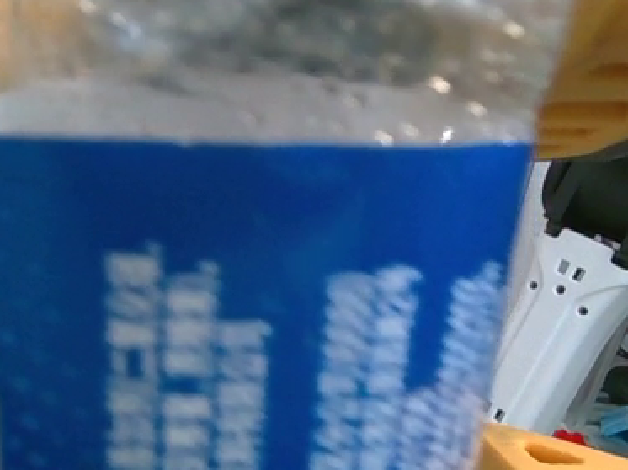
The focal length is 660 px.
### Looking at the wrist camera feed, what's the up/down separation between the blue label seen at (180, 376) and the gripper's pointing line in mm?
Up by 41 millimeters

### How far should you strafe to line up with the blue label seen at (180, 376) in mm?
Left by 3 millimeters

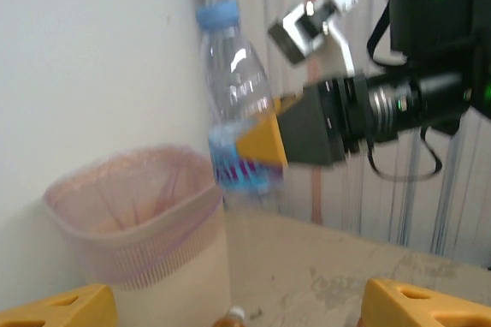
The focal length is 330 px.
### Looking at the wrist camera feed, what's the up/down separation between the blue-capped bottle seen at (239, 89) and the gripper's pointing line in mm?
Up by 18 millimeters

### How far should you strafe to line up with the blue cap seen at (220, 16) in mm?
Left by 11 millimeters

